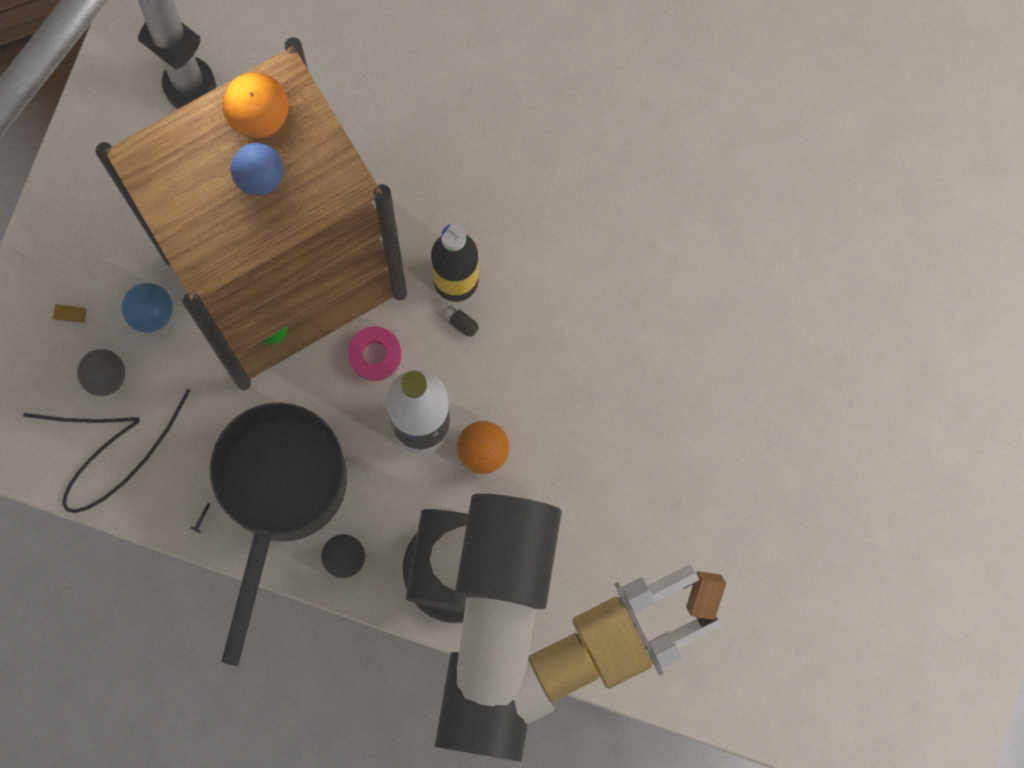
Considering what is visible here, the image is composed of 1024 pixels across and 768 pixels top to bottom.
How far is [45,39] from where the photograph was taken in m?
2.237

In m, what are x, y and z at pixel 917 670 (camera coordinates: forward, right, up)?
(2.581, 0.524, -0.370)

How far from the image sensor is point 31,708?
3.481 metres

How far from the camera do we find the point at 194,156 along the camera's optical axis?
2195 mm

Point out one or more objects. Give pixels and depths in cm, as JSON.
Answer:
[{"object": "block", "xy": [69, 313], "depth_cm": 264.2}, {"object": "bottle", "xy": [418, 411], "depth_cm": 240.5}]

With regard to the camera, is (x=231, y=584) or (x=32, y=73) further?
(x=231, y=584)

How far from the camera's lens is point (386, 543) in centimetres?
260.1

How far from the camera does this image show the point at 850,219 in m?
2.692

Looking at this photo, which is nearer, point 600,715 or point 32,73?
point 32,73

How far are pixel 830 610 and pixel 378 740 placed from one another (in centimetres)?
114.4

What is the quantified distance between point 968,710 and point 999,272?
0.584 metres

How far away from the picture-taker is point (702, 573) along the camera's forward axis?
2358mm

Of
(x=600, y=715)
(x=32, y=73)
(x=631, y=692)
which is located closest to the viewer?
(x=32, y=73)

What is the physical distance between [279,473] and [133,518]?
0.198 meters

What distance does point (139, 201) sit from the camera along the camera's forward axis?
7.168 feet

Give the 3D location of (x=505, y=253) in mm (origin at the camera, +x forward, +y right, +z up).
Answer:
(2676, -9, 175)

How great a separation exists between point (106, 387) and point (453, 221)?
1.668 ft

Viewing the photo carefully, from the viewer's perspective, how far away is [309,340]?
263.8cm
